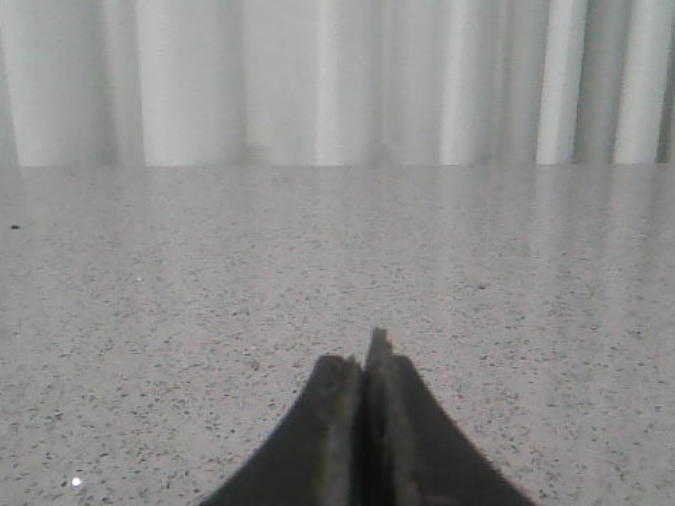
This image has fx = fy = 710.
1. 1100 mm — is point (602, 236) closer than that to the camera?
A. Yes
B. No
A
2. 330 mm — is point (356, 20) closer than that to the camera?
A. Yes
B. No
B
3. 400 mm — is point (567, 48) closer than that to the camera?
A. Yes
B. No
B
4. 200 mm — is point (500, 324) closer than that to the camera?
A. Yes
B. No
B
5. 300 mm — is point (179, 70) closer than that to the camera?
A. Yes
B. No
B
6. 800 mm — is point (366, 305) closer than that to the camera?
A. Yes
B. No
A
